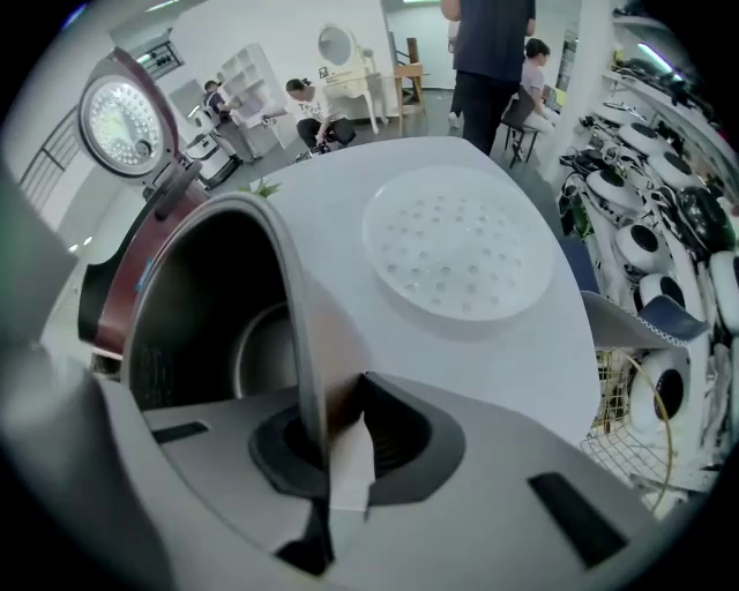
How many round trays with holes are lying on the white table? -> There is one round tray with holes on the table.
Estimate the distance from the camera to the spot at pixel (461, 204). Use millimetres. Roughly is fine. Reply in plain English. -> The depth is 228mm.
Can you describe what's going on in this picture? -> A gripper holds the rim of a metal inner pot near a white table with a round perforated tray on it, next to an open cooker, with people and cluttered shelves in the room beyond.
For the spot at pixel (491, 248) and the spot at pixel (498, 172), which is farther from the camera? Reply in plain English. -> The spot at pixel (498, 172).
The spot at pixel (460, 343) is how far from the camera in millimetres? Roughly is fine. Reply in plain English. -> Around 164mm.
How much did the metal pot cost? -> I can't tell the pot's price from the photo.
